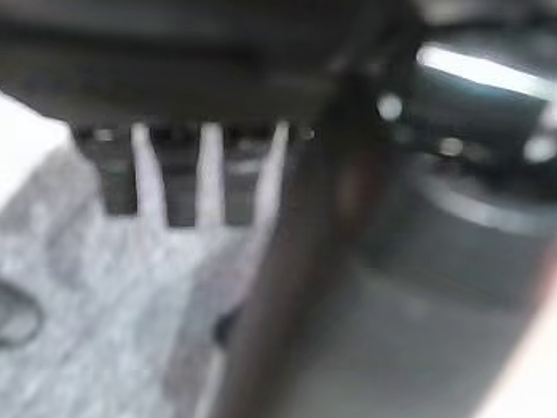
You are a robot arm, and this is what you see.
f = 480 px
The point at column 93, row 24 appears at a camera distance of 5.0 centimetres.
Depth comparison of the point at column 21, row 369 and the point at column 232, row 5: the farther is the point at column 21, row 369.
The point at column 288, row 407 appears at a camera distance of 6.6 centimetres.
The range from the camera to the point at column 302, row 173 is 7.0 centimetres.
